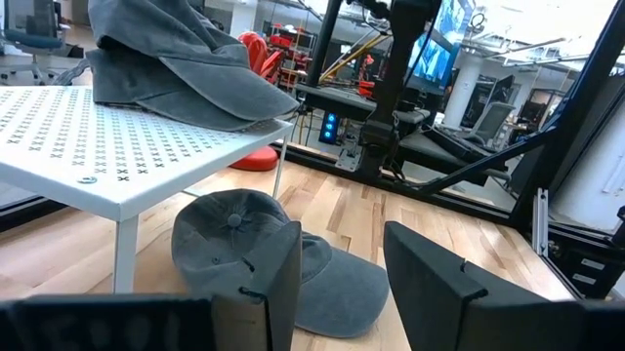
Range to the point at (64, 209)? Give it in cm. Answer in a sentence. The camera's distance to the point at (64, 209) comes out to 41.5 cm.
Let me know the depth of the point at (603, 81). Give it in cm. Answer in a sentence. Relative to the camera, the point at (603, 81) sits at a depth of 61.0 cm.
Say which is nearer to the lens: the point at (561, 160) or the point at (361, 316). Answer in a sentence. Comparing how far the point at (561, 160) and the point at (361, 316) are from the camera, the nearer is the point at (361, 316).
How far from the camera would you say the point at (373, 309) is? Give it in cm. Answer in a sentence. In camera coordinates, the point at (373, 309) has a depth of 34.4 cm.
